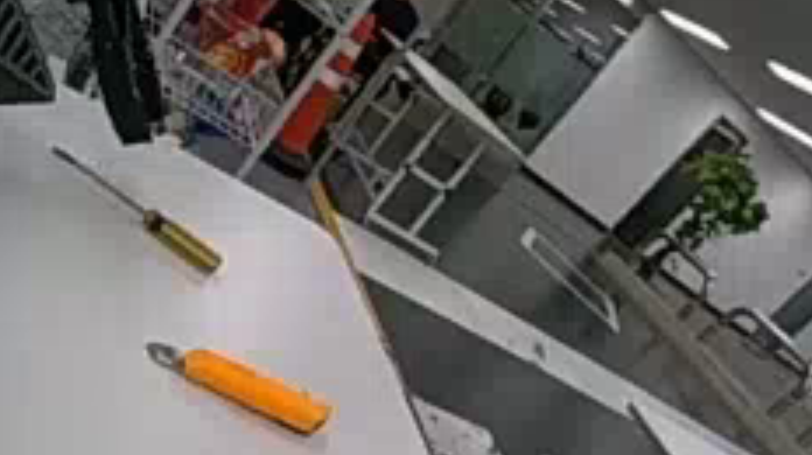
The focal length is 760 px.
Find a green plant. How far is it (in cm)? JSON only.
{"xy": [729, 211], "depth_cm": 704.9}
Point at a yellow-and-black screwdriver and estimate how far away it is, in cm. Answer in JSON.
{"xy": [187, 246], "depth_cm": 69.1}
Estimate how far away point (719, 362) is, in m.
6.847
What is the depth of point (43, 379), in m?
0.463
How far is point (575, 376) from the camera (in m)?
4.138
